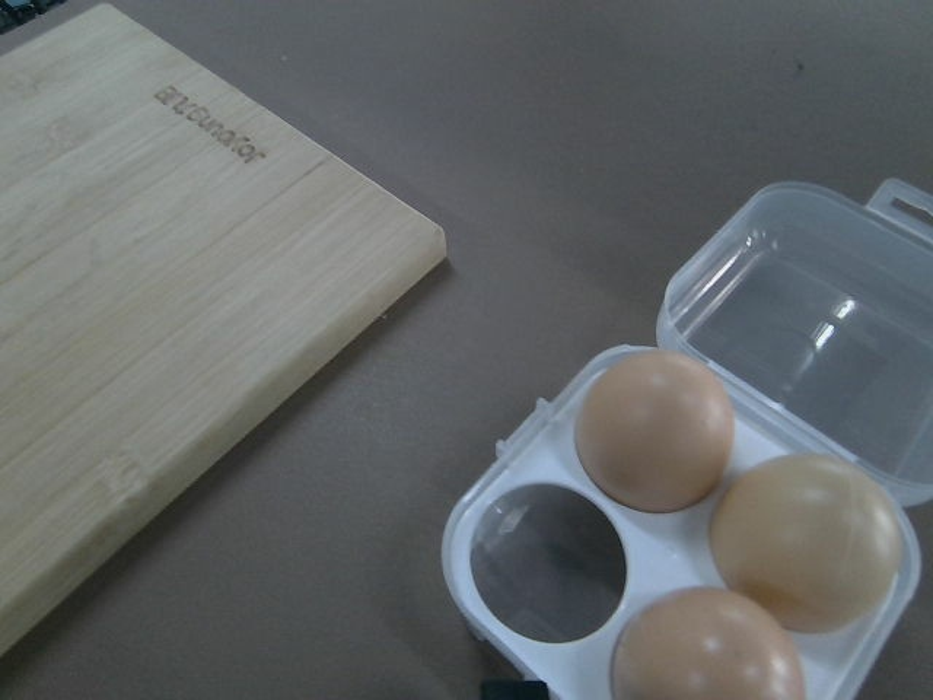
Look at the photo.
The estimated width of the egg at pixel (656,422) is 41 millimeters.
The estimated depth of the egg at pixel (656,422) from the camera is 177 millimeters.
